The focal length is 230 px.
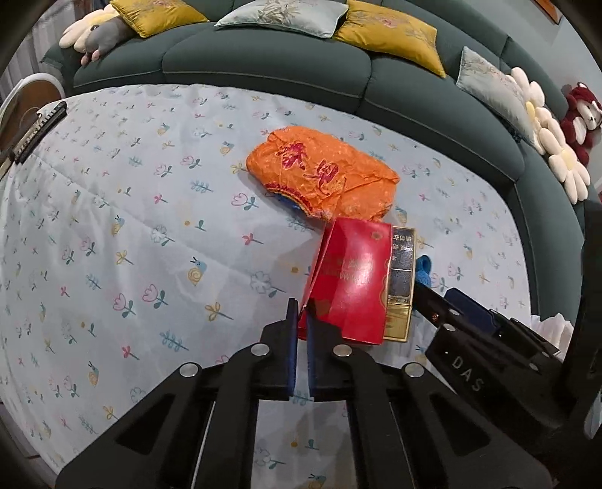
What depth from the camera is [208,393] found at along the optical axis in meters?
0.063

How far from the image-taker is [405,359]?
0.159 m

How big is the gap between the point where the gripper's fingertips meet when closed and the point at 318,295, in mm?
17

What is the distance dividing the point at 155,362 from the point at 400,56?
100.0 centimetres

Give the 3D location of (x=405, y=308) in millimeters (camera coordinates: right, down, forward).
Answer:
(74, 46, 148)

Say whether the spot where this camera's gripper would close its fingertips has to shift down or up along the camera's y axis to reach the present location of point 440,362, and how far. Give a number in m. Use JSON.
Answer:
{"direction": "down", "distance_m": 0.021}

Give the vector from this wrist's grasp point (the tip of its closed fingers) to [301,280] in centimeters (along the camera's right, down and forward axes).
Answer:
(0.0, -0.7, 4.5)

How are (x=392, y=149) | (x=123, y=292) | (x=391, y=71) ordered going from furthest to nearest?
(x=391, y=71) → (x=392, y=149) → (x=123, y=292)

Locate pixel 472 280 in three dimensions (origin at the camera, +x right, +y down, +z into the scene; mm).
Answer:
(187, 39, 202)

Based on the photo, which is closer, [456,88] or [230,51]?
[230,51]

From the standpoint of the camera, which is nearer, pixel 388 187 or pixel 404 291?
pixel 404 291

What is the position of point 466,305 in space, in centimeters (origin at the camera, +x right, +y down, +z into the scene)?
(13.1, 4.9, 14.5)

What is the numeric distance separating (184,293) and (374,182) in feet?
0.584

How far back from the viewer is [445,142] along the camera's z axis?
60.1 centimetres

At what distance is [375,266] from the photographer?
0.482 ft

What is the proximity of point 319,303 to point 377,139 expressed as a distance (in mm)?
233

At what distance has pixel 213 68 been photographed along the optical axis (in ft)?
1.743

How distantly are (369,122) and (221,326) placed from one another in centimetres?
30.7

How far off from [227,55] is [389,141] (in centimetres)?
60.8

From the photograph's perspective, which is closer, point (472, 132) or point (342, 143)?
point (342, 143)

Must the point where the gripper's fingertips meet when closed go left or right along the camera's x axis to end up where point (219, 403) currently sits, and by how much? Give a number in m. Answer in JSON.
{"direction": "left", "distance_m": 0.023}

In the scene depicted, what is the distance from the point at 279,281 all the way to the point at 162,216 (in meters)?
0.119

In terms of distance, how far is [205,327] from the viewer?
0.486 feet

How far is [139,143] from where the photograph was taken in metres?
0.209

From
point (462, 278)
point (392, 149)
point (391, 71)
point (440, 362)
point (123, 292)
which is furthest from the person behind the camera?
point (391, 71)

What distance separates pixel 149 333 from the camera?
0.137 metres

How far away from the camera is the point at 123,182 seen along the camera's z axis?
0.605ft
